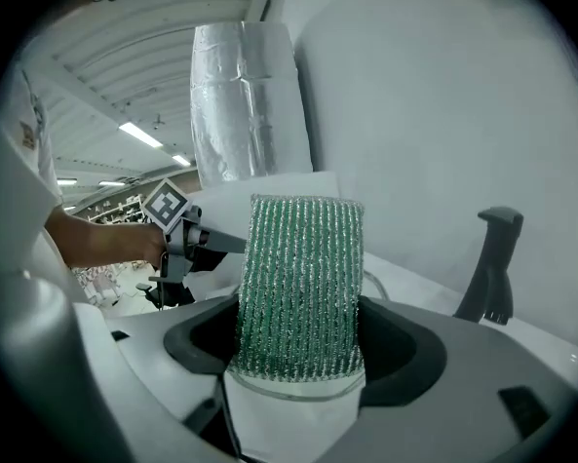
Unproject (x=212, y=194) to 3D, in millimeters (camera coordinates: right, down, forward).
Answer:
(-184, -88, 329)

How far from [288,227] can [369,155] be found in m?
0.35

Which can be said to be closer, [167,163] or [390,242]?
[390,242]

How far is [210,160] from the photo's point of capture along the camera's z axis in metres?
0.38

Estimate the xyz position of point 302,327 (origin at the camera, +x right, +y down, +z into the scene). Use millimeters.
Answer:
(7, 55, 76)

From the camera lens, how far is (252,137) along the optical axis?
0.40m

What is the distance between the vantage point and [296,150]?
0.45 m

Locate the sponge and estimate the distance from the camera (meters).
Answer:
(301, 288), 0.084 meters

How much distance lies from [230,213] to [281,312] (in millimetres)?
322

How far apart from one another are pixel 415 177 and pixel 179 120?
3.43 meters

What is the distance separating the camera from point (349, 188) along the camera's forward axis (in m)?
0.40

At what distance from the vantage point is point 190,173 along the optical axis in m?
4.69

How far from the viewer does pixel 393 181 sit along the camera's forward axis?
27.5 cm

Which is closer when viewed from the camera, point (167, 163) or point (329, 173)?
point (329, 173)

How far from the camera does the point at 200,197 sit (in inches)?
12.58

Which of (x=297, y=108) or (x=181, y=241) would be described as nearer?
(x=181, y=241)

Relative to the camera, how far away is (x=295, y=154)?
0.45 metres

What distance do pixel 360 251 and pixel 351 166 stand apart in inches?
14.53
